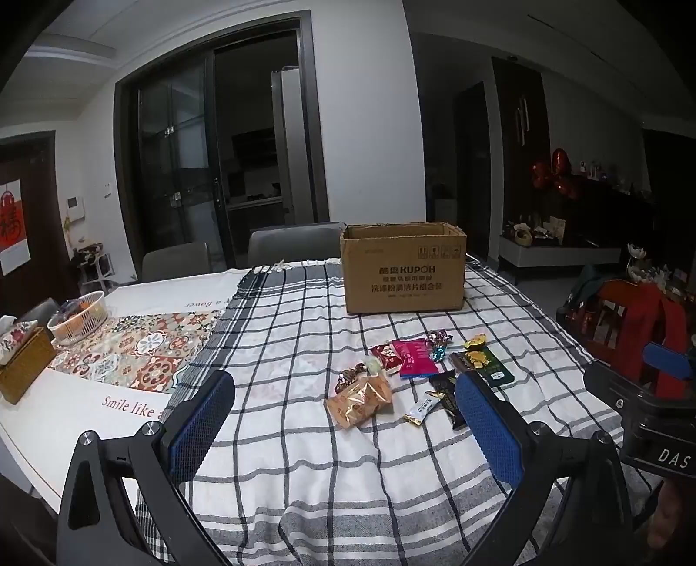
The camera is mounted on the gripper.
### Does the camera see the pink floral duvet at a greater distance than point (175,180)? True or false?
Not in view.

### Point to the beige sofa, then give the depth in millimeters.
No beige sofa visible.

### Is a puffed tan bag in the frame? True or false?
True.

